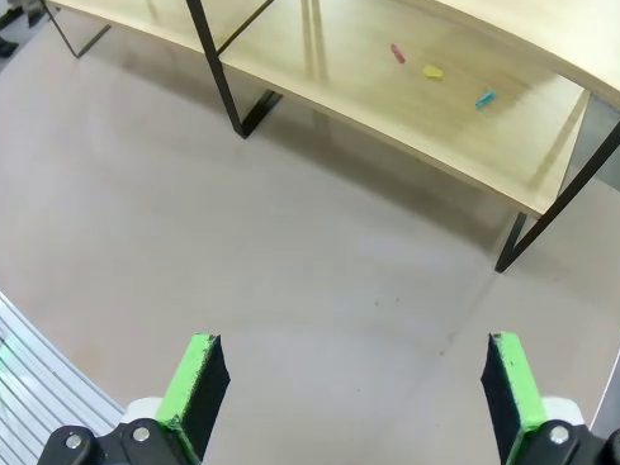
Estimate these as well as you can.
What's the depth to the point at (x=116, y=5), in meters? 0.565 metres
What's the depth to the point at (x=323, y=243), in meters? 0.574 metres
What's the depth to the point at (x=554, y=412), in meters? 0.091 metres
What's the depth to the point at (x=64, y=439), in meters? 0.085 metres
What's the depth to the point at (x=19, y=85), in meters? 0.747 metres
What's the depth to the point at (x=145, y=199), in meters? 0.621 metres
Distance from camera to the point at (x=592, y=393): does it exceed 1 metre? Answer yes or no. no
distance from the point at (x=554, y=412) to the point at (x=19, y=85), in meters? 0.970 metres
